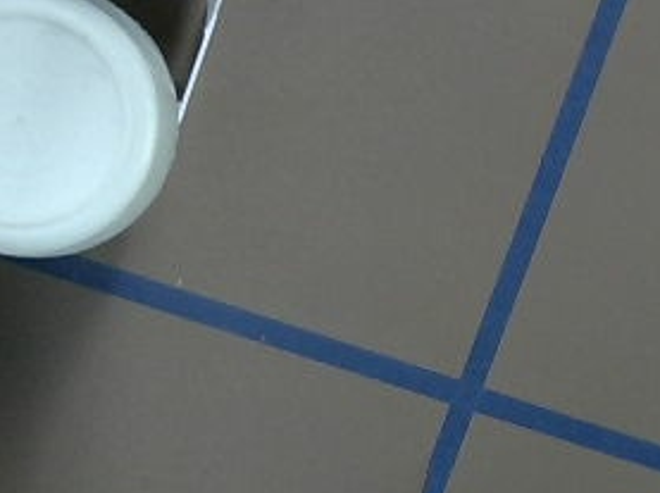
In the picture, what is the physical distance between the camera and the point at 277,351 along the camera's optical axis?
40.7 cm

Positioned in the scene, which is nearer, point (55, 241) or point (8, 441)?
point (55, 241)

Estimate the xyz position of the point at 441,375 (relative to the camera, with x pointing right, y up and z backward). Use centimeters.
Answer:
(4.2, -4.9, -41.7)

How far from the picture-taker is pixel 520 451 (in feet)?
1.39

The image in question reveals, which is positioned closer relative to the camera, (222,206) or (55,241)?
(55,241)

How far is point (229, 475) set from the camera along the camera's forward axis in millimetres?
410

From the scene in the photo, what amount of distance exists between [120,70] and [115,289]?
0.17 meters

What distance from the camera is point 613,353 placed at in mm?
425

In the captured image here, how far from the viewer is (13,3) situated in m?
0.23

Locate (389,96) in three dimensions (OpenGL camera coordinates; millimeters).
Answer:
(22, 55, -401)

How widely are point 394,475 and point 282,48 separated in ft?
0.54

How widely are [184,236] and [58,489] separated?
0.10 m

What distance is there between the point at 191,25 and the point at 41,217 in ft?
0.56

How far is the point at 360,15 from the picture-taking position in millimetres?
395

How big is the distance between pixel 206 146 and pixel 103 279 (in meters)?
0.06

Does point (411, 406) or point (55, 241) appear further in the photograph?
point (411, 406)

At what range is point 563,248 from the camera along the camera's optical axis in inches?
16.43

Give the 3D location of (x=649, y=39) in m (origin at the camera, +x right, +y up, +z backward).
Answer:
(0.120, 0.078, -0.412)

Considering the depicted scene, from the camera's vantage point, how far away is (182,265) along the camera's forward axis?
398 mm

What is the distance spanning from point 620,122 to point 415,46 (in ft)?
0.28

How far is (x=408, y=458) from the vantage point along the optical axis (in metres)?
0.42
